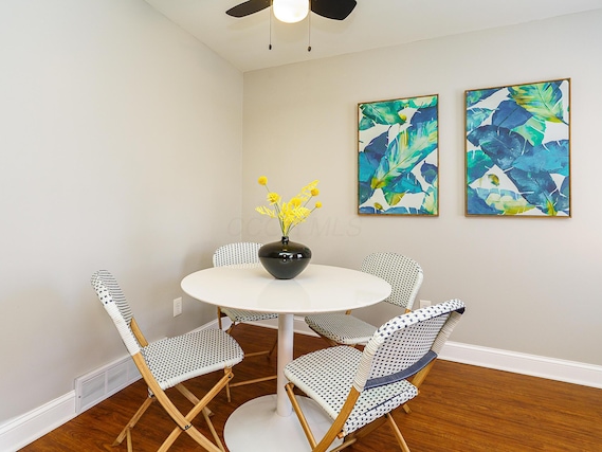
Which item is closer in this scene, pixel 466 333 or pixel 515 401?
pixel 515 401

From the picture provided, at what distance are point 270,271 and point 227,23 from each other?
187 cm

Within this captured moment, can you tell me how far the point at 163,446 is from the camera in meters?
1.30

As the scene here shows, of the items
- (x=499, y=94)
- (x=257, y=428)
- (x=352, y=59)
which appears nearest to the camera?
(x=257, y=428)

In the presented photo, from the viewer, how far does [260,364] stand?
7.72 feet

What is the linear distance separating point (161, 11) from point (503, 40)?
242cm

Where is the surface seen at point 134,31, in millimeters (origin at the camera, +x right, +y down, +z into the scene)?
(-1058, -1237, 2032)

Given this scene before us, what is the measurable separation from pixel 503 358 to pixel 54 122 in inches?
126

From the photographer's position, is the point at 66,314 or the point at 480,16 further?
the point at 480,16

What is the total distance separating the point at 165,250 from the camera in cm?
232

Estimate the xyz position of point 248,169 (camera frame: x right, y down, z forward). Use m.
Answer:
(-0.53, -0.55, 3.19)

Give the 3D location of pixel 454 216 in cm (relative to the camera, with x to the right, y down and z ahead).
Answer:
(117, -7, 251)

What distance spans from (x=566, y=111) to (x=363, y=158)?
1.37 meters

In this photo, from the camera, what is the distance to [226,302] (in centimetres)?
132

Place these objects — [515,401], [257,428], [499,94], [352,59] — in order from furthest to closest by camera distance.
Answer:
1. [352,59]
2. [499,94]
3. [515,401]
4. [257,428]

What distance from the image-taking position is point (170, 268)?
2.38m

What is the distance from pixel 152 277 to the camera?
2231mm

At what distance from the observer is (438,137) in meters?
2.51

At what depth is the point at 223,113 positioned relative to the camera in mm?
2924

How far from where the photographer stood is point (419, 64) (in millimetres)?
2572

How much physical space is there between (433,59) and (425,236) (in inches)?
54.1

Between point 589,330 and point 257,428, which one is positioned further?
point 589,330

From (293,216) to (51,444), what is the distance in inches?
63.0
